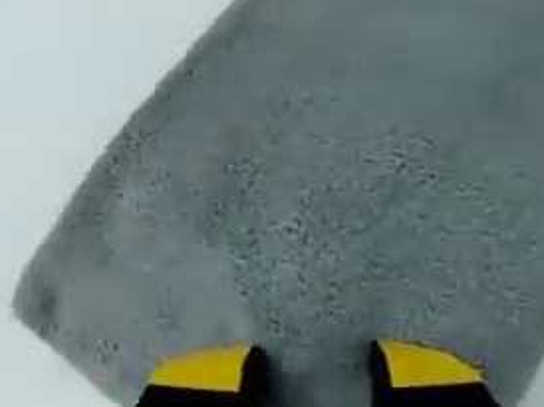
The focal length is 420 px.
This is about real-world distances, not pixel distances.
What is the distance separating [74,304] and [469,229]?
14.8cm

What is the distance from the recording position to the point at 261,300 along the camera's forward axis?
0.134m

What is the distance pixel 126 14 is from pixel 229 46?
115 mm

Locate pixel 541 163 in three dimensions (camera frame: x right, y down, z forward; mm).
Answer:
(95, -12, 128)

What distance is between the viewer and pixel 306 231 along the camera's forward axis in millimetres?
140

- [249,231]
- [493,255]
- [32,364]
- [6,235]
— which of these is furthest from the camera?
[6,235]

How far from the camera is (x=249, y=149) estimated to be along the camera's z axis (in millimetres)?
158

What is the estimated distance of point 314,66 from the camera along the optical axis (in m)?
0.167

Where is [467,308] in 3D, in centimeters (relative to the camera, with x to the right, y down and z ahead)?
(5.9, 3.4, 11.7)

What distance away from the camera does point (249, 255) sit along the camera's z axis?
141 millimetres

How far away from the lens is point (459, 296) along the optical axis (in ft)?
0.389

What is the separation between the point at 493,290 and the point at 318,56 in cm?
11.5

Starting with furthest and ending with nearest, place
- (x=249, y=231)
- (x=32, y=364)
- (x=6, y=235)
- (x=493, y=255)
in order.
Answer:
(x=6, y=235), (x=32, y=364), (x=249, y=231), (x=493, y=255)

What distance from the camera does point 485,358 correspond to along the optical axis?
11.0cm

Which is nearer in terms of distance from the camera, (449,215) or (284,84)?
(449,215)

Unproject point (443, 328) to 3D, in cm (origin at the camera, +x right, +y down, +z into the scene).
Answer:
(5.0, 3.9, 11.6)

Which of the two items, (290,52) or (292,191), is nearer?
(292,191)

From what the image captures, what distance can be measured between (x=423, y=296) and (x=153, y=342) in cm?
9.1

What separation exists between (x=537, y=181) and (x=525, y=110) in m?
0.031

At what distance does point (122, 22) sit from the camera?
24.9 cm

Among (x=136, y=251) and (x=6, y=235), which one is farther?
(x=6, y=235)

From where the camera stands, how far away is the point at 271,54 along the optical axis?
0.177 m

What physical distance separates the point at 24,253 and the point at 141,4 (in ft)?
0.569
